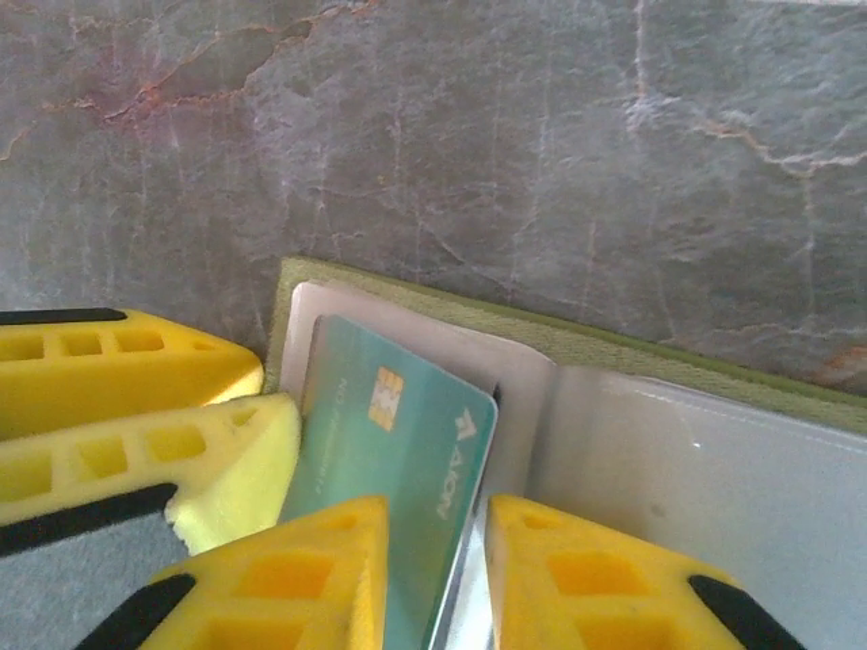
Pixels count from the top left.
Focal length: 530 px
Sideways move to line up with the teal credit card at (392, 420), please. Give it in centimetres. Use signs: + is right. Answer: -1.0
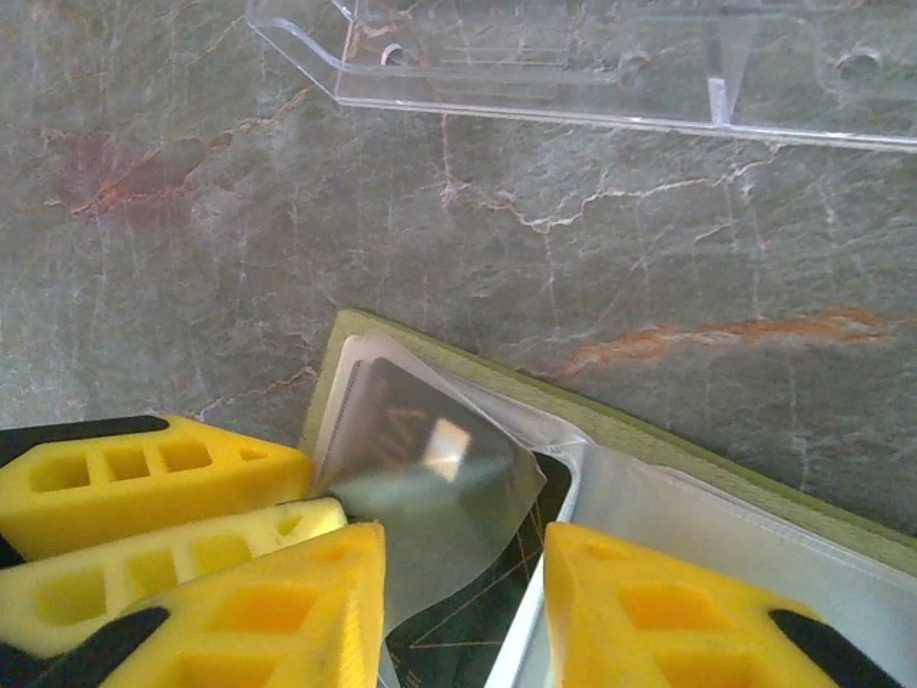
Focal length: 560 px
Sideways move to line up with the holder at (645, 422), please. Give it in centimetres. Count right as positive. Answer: 3.5
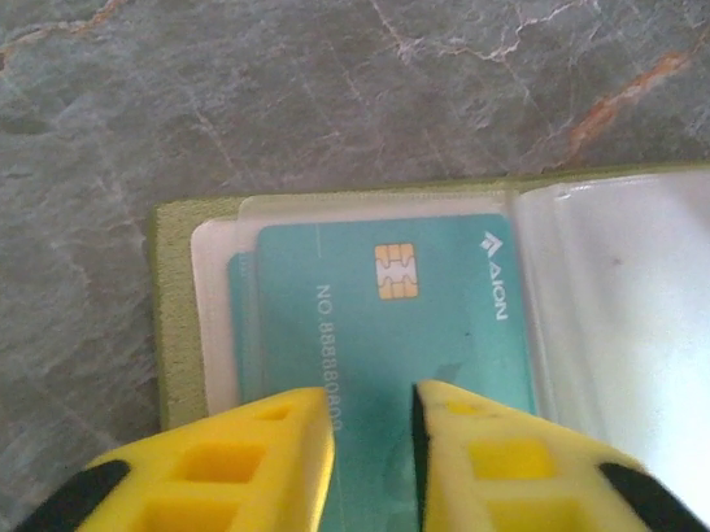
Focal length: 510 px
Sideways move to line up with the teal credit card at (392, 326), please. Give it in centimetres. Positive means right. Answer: 0.5
